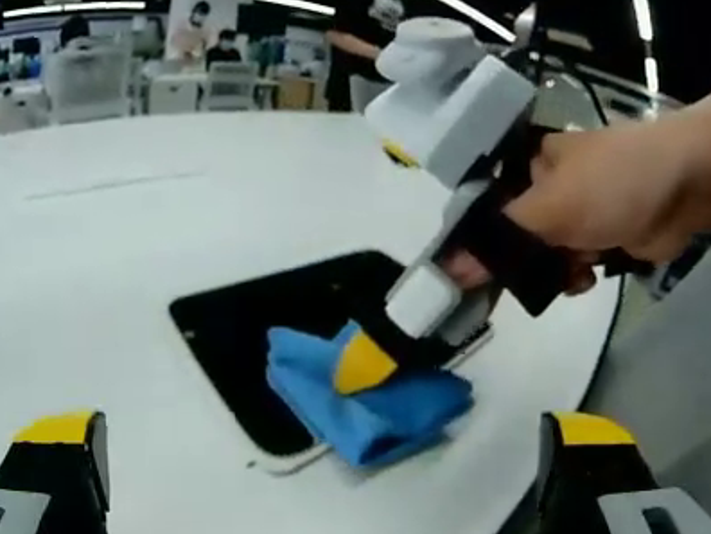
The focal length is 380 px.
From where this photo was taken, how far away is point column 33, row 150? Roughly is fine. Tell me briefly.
Approximately 56 cm.
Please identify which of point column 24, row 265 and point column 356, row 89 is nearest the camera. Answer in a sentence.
Point column 24, row 265 is closer to the camera.
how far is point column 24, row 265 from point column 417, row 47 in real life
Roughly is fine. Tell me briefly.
Around 38 cm.
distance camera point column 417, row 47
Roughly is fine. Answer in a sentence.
The depth is 14 cm.
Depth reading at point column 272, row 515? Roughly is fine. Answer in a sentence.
It's roughly 16 cm from the lens.
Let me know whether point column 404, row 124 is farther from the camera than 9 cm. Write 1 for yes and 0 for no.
1
